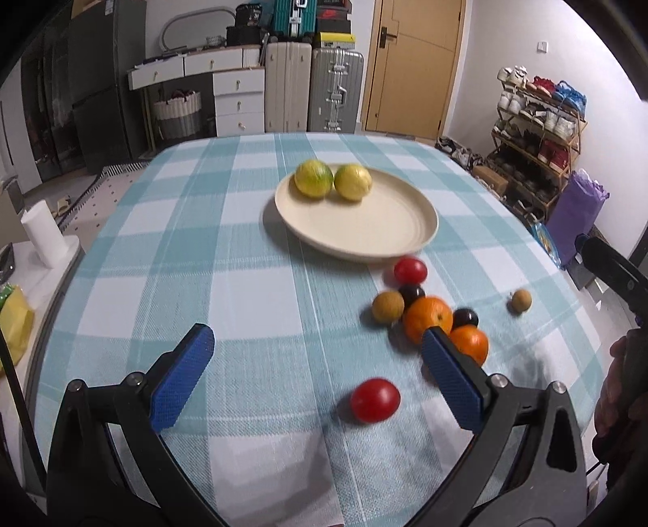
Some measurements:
[request] With two side-by-side cameras at this spot, which would have the bigger pixel offset between views: the yellow fruit located at (352, 182) or the brown fruit located at (388, 306)?
A: the yellow fruit
B: the brown fruit
[reply] B
[request] Set down on a tray, which would leave less free space on it, the brown fruit located at (388, 306) or the yellow fruit located at (352, 182)?
A: the brown fruit
B: the yellow fruit
[reply] B
[request] If a gripper is opened to exactly fit the brown fruit located at (388, 306) and then used on the yellow fruit located at (352, 182), would the opening be too narrow or too wide?
A: too narrow
B: too wide
[reply] A
[request] Using a heat-style depth colormap where near is light and far is dark, would the brown fruit located at (388, 306) or the yellow fruit located at (352, 182) be the lighter patch? Choose the yellow fruit located at (352, 182) or the brown fruit located at (388, 306).
A: the yellow fruit
B: the brown fruit
[reply] B
